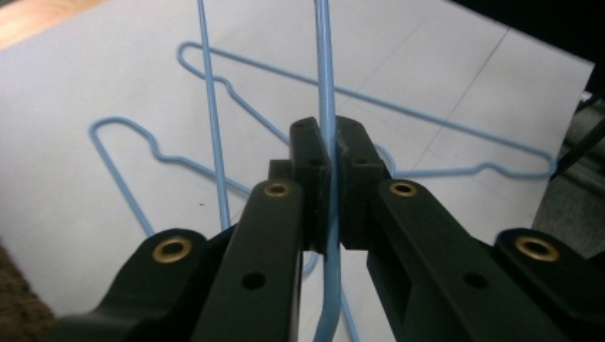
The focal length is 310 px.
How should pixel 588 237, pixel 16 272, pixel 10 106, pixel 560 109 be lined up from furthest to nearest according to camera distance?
pixel 588 237, pixel 560 109, pixel 10 106, pixel 16 272

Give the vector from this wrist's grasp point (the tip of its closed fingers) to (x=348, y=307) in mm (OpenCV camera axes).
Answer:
(28, 102, 112)

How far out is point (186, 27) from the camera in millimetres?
347

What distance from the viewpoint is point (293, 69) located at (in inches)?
13.03

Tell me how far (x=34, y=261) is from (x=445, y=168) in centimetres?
33.3

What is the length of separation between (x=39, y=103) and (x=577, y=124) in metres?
1.474

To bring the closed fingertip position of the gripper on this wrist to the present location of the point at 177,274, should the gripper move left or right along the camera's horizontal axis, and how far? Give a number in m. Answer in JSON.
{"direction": "left", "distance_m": 0.028}

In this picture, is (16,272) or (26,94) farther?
(26,94)

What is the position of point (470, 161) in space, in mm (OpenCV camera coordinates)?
(158, -9, 290)

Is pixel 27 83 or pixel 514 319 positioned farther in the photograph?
pixel 27 83

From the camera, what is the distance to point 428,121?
1.018ft

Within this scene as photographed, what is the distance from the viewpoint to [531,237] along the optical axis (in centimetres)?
6.5

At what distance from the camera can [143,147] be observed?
0.875ft

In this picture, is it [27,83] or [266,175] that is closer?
[266,175]

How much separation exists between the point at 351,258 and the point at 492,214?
13.3cm

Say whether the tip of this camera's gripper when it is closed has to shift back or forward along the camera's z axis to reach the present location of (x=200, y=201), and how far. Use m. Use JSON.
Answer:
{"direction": "forward", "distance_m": 0.140}

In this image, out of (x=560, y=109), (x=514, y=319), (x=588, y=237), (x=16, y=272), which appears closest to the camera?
(x=514, y=319)

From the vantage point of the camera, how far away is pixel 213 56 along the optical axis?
0.329 m

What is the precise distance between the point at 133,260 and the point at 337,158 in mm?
63

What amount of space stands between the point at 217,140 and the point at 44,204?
0.138 meters

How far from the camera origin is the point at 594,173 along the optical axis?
1.046m

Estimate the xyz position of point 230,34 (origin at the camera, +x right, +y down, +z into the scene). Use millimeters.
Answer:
(-81, -154, 348)

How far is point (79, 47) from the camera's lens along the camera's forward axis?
0.315 meters

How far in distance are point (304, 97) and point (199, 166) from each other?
124 mm

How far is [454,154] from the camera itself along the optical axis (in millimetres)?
293

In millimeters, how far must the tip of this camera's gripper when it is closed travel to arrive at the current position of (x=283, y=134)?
182

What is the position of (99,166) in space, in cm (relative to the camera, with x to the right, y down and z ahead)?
(-16.8, -0.4, 25.4)
